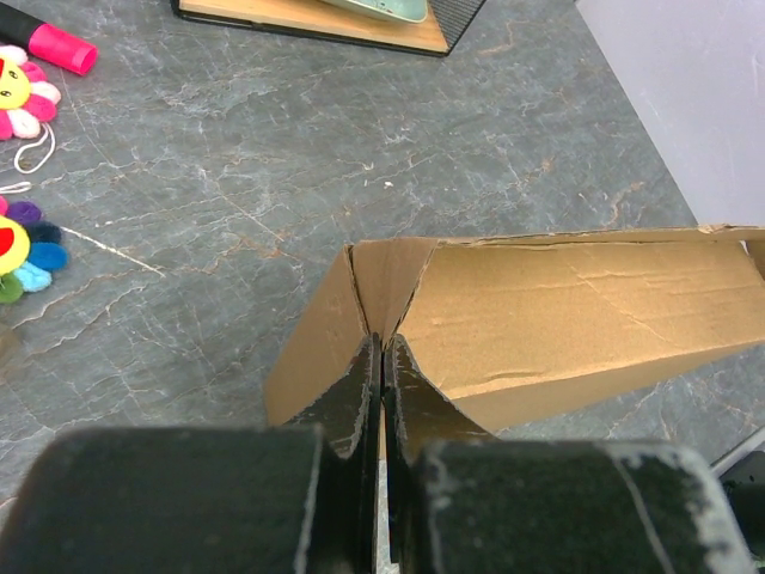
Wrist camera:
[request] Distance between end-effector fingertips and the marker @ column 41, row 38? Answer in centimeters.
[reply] Something like 34.7 cm.
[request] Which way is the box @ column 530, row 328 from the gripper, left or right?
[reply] Right, I think.
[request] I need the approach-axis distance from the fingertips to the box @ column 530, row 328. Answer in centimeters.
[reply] About 2.7 cm.
